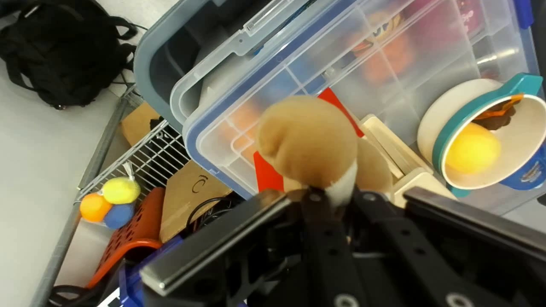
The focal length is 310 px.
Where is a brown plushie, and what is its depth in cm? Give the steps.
Location: (312, 147)
Endpoints: (298, 182), (352, 127)
Span in the image = √((352 − 298)² + (182 − 127)²) = 77 px
True span ≈ 3.8 cm
Depth = focal length × true span / span in the image = 310 × 3.8 / 77 = 15.3 cm
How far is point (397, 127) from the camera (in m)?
0.391
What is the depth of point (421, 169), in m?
0.286
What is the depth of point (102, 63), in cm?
104.2
